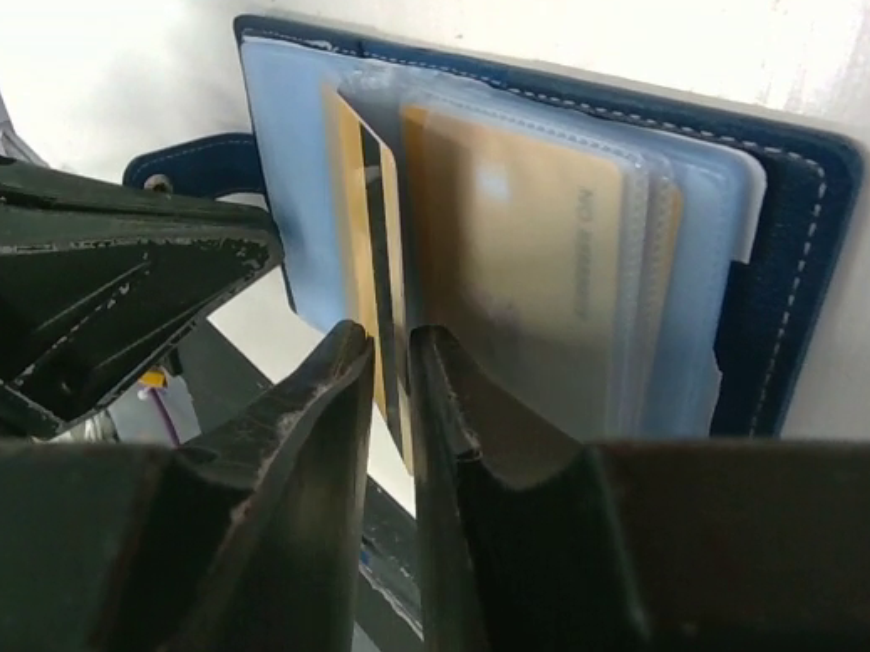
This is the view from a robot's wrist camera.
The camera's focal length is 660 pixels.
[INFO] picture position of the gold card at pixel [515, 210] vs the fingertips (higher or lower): higher
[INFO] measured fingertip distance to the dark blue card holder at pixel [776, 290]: 8 centimetres
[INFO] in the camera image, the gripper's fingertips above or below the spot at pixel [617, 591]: above
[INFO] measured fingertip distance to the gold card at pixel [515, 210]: 4 centimetres
